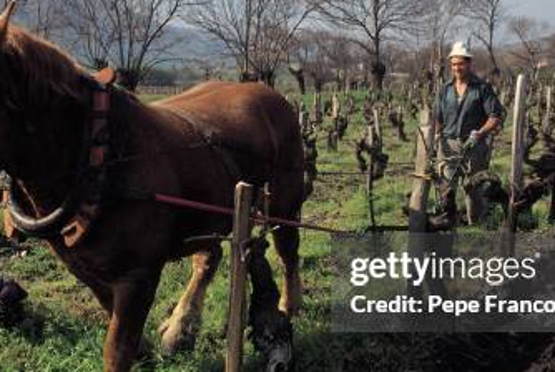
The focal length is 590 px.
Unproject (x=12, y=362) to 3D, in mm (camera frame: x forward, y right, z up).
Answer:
(3747, -1708, -1138)

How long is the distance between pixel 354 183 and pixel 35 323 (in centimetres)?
837

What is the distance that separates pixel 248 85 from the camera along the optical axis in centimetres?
464

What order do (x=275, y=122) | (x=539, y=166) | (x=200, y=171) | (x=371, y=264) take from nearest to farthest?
(x=200, y=171), (x=275, y=122), (x=371, y=264), (x=539, y=166)

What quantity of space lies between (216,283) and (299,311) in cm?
85

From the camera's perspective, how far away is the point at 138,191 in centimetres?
274

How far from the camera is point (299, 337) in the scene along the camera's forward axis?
4.28 metres

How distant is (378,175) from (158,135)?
6832 millimetres

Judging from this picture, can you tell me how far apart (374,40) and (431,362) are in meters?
53.2

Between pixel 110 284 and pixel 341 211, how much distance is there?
6.33 metres

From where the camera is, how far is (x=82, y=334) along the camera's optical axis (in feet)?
13.6

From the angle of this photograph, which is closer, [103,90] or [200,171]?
[103,90]

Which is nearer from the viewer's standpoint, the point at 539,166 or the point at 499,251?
the point at 499,251

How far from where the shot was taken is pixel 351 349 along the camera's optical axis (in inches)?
166

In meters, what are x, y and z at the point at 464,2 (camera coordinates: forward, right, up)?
(64.22, 19.85, 19.65)

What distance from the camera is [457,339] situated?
179 inches

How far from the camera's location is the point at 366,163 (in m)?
13.0

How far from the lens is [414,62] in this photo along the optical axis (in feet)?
181

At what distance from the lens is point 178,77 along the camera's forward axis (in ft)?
232

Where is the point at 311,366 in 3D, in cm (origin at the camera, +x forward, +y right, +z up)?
(389, 21, -116)

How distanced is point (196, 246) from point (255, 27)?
4262 centimetres

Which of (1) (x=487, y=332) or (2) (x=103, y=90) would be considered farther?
(1) (x=487, y=332)

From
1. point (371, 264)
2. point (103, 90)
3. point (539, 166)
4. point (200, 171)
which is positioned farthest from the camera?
point (539, 166)
